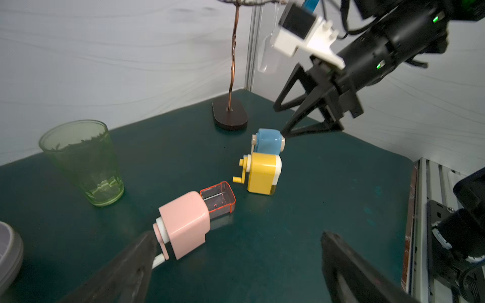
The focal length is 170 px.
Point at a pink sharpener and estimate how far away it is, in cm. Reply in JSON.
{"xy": [182, 225], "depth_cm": 23.4}
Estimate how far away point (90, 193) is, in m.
0.295
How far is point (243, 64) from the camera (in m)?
0.829
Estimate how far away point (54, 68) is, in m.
0.376
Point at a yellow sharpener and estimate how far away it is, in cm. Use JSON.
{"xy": [261, 165], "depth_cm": 32.9}
